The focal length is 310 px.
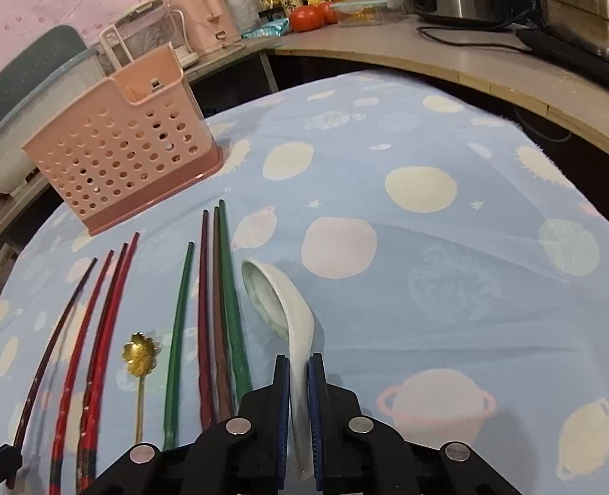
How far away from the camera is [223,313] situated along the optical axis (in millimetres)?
179

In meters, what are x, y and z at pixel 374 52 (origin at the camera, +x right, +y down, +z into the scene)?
(0.105, -0.301, 0.400)

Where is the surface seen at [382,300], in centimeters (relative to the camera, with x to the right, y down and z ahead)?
(4.1, 2.7, 15.8)

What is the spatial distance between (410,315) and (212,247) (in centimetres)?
14.9

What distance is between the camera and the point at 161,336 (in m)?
0.18

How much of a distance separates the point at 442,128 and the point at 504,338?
0.21 meters

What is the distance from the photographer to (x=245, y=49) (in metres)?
0.56

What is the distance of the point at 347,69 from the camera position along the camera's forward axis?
48.6 cm

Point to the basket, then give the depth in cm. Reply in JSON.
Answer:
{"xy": [122, 142], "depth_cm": 25.6}

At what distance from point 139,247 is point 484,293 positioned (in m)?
0.27

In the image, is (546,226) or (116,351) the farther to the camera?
(116,351)

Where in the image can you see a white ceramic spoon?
(278, 297)

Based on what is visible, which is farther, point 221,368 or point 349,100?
point 349,100

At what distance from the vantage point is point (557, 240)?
15.1cm

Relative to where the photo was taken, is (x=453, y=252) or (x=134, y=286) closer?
(x=453, y=252)

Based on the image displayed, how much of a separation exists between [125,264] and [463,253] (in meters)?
0.26

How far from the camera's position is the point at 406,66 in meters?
0.36

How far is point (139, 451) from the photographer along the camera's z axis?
2.09 inches

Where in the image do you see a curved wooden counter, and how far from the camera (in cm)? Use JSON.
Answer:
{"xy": [524, 81], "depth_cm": 25.8}

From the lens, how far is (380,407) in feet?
0.40
